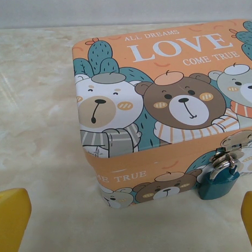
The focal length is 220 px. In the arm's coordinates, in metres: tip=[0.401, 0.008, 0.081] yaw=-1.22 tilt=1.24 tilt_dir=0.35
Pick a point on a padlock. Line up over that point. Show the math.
Padlock: pixel (218, 183)
Spot straight below the gripper: (135, 246)
Error right in the image ≈ 0.058 m
Error up in the image ≈ 0.033 m
Image right, in the arm's axes = (cos(yaw), sin(yaw)) = (cos(-1.22), sin(-1.22)) = (0.344, -0.939)
Image up, in the arm's axes = (-sin(yaw), cos(yaw)) = (0.939, 0.344)
Move = error right · image right + error up · image up = 0.058 · (0.344, -0.939) + 0.033 · (0.939, 0.344) = (0.051, -0.043) m
New position = tip + move = (0.401, 0.008) + (0.051, -0.043) = (0.452, -0.035) m
Length of the move = √(0.051² + (-0.043)²) = 0.067 m
Lined up before the move (within 0.02 m)? 0.067 ≥ 0.02, so no
